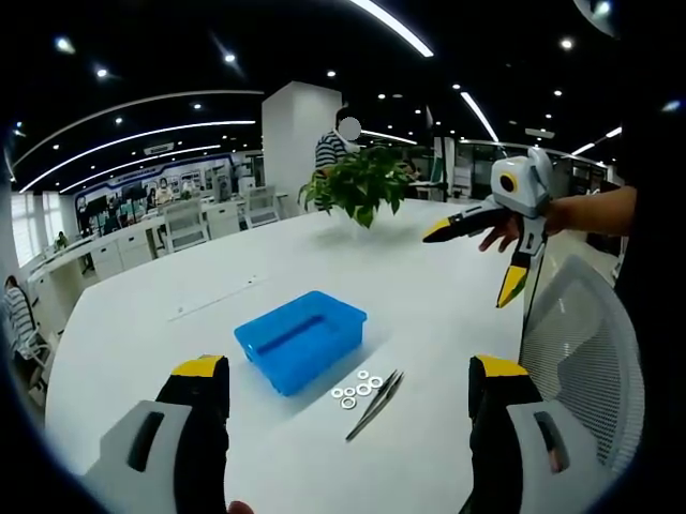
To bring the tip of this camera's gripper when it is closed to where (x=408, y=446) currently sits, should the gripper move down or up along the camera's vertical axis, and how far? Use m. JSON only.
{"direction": "down", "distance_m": 0.140}

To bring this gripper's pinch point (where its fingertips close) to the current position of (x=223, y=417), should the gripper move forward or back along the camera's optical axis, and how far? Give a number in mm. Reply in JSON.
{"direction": "back", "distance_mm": 48}

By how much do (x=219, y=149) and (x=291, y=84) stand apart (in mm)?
3127

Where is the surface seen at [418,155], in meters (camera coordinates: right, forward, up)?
(1.704, 4.902, 2.472)

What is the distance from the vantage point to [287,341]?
342mm

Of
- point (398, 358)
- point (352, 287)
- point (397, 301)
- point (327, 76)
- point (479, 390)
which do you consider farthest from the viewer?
point (327, 76)

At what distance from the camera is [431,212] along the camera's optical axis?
1329mm

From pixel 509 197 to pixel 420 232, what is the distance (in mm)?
686

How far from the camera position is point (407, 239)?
32.32 inches

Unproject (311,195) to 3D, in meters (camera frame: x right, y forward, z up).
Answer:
(-0.125, 0.747, 0.214)

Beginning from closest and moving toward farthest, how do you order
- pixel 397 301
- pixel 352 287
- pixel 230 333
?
pixel 230 333
pixel 397 301
pixel 352 287

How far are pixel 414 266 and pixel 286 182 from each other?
304.7 cm

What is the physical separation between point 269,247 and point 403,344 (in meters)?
0.63

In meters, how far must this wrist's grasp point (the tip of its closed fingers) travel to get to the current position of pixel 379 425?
0.16

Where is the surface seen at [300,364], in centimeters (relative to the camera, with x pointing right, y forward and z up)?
(-5.6, 24.4, -12.6)

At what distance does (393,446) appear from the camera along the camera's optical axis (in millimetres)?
174

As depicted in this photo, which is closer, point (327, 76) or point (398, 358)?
point (398, 358)

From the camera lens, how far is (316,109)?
2.95 meters

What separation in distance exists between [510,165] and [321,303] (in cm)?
36.3

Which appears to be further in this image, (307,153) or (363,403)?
(307,153)

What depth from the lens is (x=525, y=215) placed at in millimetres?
217

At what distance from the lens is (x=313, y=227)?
106.7 cm

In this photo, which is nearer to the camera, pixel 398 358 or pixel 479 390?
pixel 479 390

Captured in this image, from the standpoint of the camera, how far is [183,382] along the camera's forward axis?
0.07m

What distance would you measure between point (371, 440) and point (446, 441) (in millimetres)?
83

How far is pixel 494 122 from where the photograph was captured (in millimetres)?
3770

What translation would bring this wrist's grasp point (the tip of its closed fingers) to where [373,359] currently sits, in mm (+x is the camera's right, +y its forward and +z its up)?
(34, 189, -88)
